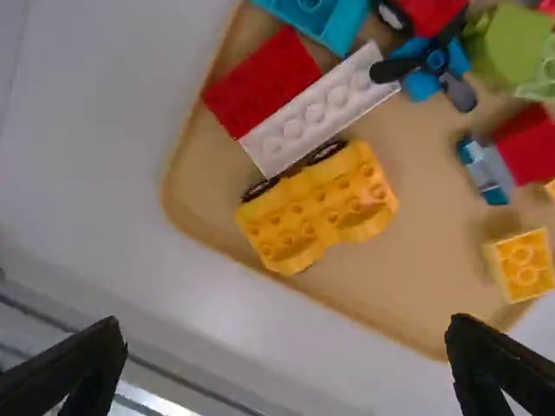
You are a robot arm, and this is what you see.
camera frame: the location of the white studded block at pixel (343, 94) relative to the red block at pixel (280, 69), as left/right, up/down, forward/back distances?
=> 1.5 inches right; 0.5 inches down; 0.2 inches forward
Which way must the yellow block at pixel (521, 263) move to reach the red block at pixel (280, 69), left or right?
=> Left
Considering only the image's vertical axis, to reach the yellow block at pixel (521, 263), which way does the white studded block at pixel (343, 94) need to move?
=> Down
